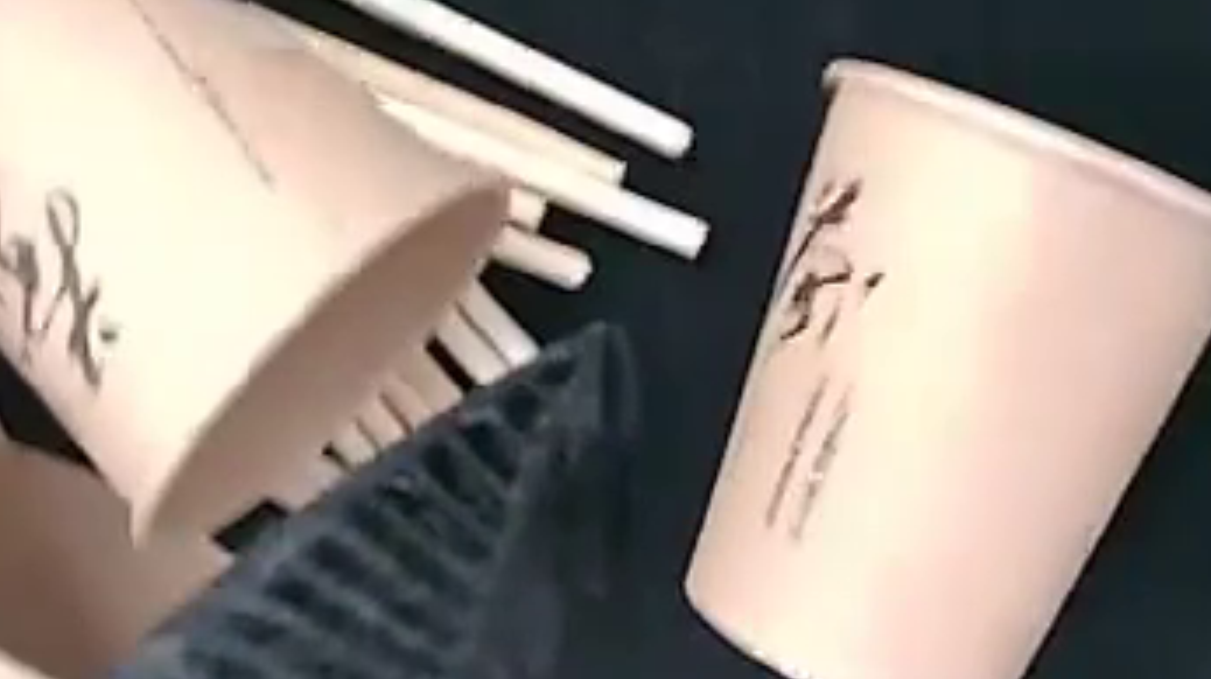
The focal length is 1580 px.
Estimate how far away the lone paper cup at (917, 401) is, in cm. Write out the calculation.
Physical size: about 6.0 cm
Edge pixels: (760, 331), (1124, 493)
Size in the image = sqrt((1124 - 760)^2 + (493 - 331)^2) = 398 px
Depth = focal length * physical size / size in the image = 1580 * 6.0 / 398 = 23.8 cm
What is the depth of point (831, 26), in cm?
28.7
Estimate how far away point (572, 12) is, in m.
0.287
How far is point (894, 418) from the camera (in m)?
0.226
